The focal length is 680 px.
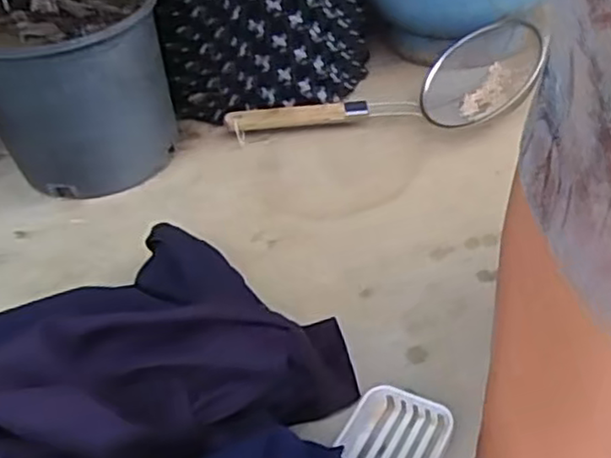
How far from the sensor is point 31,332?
0.54 metres

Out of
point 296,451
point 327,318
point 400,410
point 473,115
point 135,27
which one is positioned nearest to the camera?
point 296,451

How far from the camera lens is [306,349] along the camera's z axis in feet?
1.81

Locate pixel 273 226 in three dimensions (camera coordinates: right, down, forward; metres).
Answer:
(-0.031, -0.004, 0.813)

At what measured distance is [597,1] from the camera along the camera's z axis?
0.15 metres

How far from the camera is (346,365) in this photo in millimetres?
625

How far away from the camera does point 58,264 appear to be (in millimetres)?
830

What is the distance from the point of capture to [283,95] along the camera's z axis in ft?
3.13

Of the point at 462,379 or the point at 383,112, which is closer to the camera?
the point at 462,379

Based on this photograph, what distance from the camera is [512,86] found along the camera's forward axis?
89.7cm

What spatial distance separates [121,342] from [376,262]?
0.28m

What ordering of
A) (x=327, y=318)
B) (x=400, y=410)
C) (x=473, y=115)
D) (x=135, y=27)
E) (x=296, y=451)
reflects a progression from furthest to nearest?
(x=473, y=115) → (x=135, y=27) → (x=327, y=318) → (x=400, y=410) → (x=296, y=451)

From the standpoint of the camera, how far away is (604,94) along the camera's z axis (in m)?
0.15

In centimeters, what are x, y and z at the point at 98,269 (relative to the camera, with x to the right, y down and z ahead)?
(-21.5, 4.1, 81.6)

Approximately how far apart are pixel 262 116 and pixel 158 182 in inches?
6.10

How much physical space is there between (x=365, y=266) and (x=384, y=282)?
0.03 metres

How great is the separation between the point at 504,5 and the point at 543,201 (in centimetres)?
83.1

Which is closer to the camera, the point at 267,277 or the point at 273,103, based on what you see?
the point at 267,277

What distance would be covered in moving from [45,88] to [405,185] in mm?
405

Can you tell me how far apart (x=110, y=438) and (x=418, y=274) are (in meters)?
0.33

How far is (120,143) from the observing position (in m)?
0.88

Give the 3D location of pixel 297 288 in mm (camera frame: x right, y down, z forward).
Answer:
(-4, 60, 728)

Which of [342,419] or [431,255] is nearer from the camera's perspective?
[342,419]
